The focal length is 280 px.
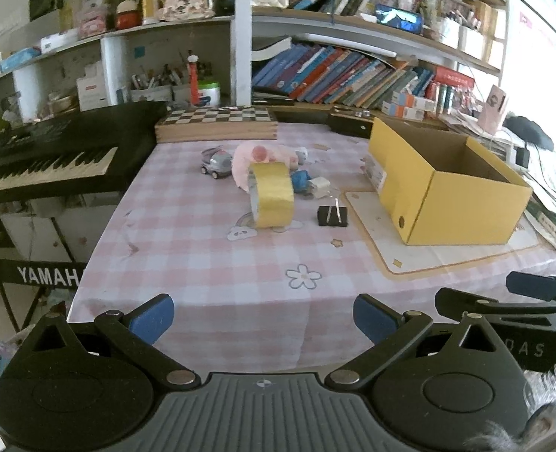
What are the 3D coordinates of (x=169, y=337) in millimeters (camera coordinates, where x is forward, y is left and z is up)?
(297, 128, -133)

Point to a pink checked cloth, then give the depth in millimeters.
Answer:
[213, 258], 320 millimeters

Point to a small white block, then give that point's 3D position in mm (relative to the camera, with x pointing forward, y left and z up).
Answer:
(320, 187), at (421, -64, 59)

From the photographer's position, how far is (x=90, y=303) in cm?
25.8

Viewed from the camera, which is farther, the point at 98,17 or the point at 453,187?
the point at 98,17

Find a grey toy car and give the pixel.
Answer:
(217, 163)

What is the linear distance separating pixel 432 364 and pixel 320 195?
1.260 feet

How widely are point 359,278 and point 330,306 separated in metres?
0.048

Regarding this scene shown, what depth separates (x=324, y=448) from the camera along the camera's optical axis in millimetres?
39

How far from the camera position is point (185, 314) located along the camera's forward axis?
27.4 centimetres

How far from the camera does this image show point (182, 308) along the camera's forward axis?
26.9 cm

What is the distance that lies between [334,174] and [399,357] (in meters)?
0.467

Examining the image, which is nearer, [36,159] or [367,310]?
[367,310]

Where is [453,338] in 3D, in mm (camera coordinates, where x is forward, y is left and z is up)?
(69, -55, -34)

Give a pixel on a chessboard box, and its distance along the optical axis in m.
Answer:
[217, 122], 0.587 m

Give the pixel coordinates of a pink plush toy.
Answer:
(262,157)

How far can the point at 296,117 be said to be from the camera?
766 mm

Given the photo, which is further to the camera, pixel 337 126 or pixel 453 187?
pixel 337 126

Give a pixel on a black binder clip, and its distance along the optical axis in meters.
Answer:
[333, 216], 0.380 meters

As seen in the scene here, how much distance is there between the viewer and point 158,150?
564 mm

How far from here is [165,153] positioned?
1.800 feet

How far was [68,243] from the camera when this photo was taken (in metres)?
0.970

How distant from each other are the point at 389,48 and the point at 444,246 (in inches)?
30.93
